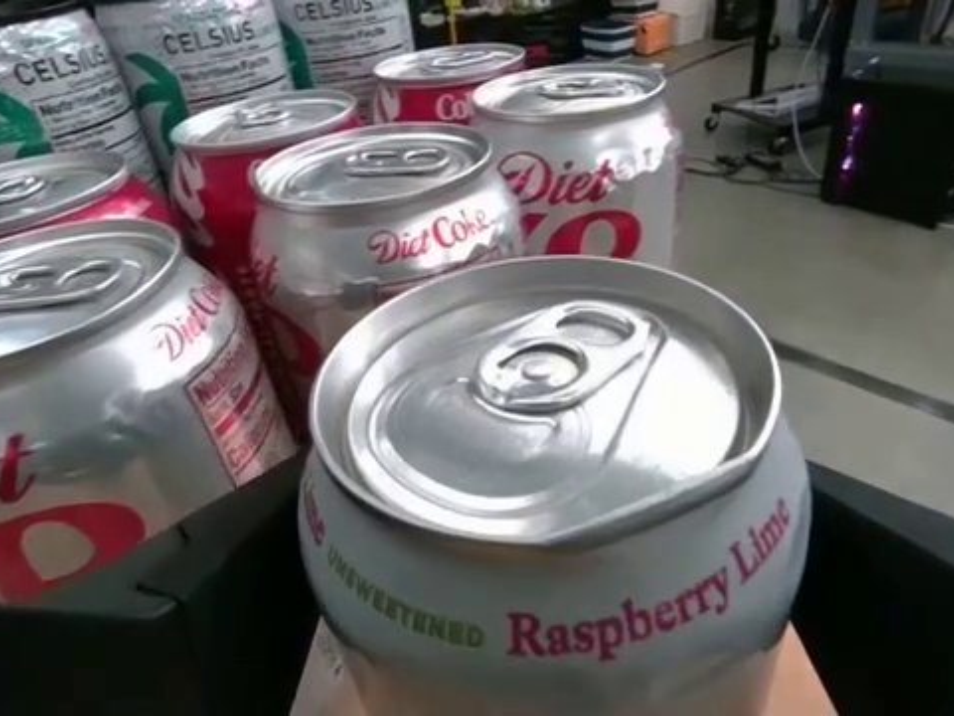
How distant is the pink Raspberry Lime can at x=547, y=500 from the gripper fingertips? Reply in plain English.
Distance from the claw tips to the pink Raspberry Lime can at x=547, y=500 is estimated at 43 mm.
